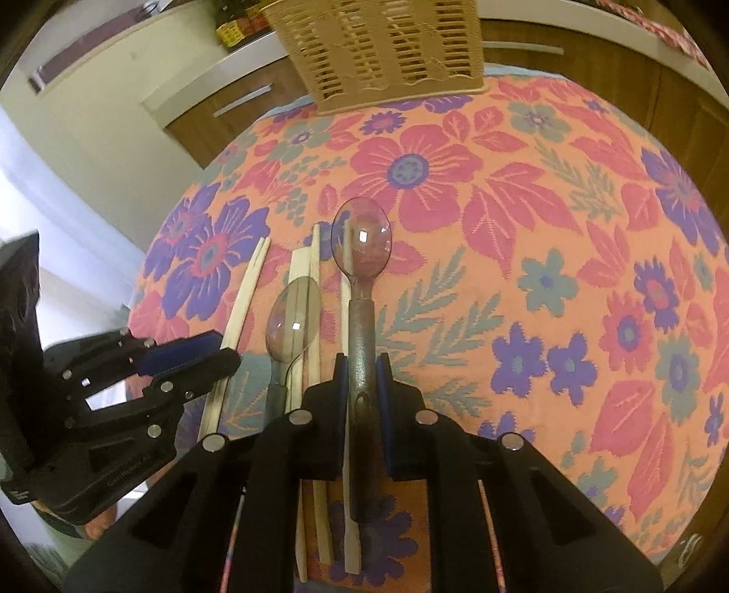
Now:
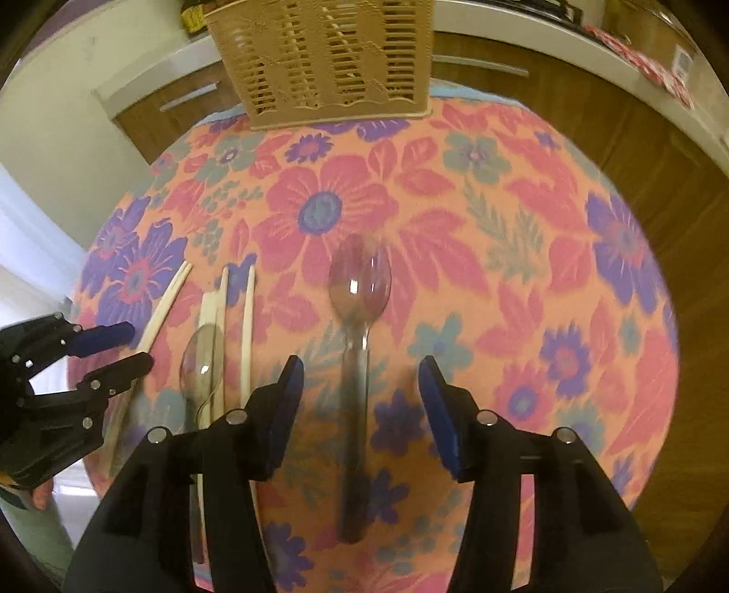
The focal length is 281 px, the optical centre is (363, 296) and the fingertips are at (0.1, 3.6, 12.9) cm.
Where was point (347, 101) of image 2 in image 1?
[412, 80]
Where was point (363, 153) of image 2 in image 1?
[437, 122]
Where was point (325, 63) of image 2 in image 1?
[387, 45]
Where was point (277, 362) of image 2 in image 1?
[384, 306]
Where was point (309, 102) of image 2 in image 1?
[374, 83]
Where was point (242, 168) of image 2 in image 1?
[317, 145]
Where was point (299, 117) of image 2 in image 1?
[366, 99]
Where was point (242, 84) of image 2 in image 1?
[308, 71]
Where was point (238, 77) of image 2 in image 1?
[304, 65]
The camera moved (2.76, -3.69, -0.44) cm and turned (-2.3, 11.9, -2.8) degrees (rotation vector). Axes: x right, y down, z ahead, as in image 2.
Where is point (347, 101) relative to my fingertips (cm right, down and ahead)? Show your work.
In image 1: (412, 80)
Lens distortion: too large to triangulate
Depth ≈ 20.9 cm
Right of the camera ≈ -1.4 cm
Down from the camera ≈ -17.7 cm
From the fingertips = (right, down, depth) - fingertips = (-1.4, -17.7, 20.9) - (0.1, 3.6, 12.9) = (-1.5, -21.3, 8.0) cm
Between the fingers? no
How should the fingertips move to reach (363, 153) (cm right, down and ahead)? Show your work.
In image 1: (437, 122)
Lens distortion: too large to triangulate
Depth ≈ 20.5 cm
Right of the camera ≈ 0.0 cm
Down from the camera ≈ -11.5 cm
From the fingertips = (right, down, depth) - fingertips = (0.0, -11.5, 20.5) - (0.1, 3.6, 12.9) = (-0.1, -15.1, 7.6) cm
Between the fingers? no
